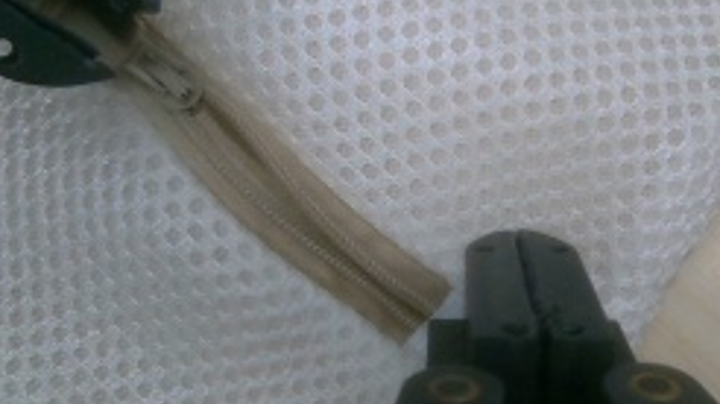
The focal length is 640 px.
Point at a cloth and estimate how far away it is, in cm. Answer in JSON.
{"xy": [522, 57], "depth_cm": 11.5}
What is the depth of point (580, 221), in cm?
10.9
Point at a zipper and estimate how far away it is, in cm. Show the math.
Position in the image: (256, 174)
Edges: (241, 218), (296, 157)
Span in pixels = sqrt((296 - 241)^2 + (218 - 157)^2) = 82 px
Physical span ≈ 1.5 cm
Depth = focal length * physical span / span in pixels = 640 * 1.5 / 82 = 11.7 cm
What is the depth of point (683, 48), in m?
0.115
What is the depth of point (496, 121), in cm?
11.5
